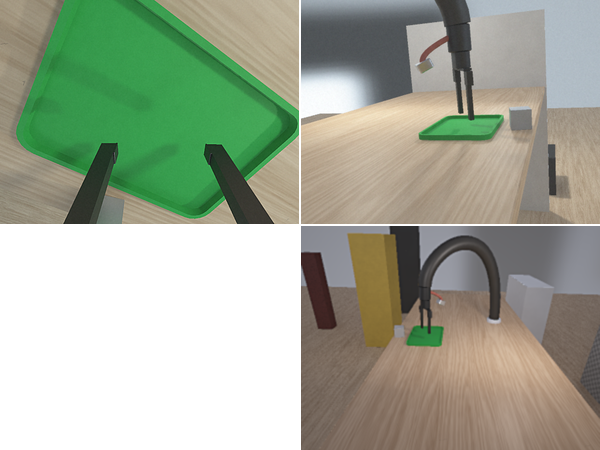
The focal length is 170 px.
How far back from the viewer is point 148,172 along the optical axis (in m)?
0.20

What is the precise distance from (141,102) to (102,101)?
0.04 metres

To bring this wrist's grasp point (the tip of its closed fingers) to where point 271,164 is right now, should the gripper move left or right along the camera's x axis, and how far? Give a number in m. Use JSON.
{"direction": "right", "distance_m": 0.136}

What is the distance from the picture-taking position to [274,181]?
0.22m

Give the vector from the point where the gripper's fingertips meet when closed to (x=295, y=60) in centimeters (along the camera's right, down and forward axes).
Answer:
(12.1, -7.9, 0.2)

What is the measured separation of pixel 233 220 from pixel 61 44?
12.02 inches

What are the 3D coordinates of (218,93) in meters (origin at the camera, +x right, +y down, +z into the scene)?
(0.065, -0.018, 0.165)

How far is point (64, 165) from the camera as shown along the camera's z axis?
18.5 cm

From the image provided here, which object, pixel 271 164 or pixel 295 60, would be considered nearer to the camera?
pixel 295 60

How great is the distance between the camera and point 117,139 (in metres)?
0.18

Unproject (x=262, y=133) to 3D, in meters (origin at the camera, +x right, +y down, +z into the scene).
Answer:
(0.120, 0.023, 0.186)

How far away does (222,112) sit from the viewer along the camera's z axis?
0.572 feet

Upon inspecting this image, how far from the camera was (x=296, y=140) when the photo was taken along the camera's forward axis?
7.67 inches

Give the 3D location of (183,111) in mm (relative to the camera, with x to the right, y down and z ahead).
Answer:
(34, -1, 172)

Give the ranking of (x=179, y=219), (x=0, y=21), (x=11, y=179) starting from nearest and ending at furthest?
1. (x=0, y=21)
2. (x=11, y=179)
3. (x=179, y=219)

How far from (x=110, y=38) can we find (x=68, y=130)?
101mm

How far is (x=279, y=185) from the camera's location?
0.733 ft

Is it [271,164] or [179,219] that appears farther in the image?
[179,219]

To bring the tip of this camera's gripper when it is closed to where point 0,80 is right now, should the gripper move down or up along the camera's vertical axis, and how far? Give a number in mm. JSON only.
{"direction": "up", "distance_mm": 62}

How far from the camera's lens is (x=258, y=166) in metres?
0.19

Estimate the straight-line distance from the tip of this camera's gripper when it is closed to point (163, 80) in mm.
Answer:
62

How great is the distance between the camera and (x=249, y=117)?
17.7cm

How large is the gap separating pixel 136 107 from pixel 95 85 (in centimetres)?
4.3

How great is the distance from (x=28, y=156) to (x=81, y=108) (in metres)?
0.09

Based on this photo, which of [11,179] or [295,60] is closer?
[295,60]

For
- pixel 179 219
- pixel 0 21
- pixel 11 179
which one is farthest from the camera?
pixel 179 219

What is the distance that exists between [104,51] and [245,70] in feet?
0.40
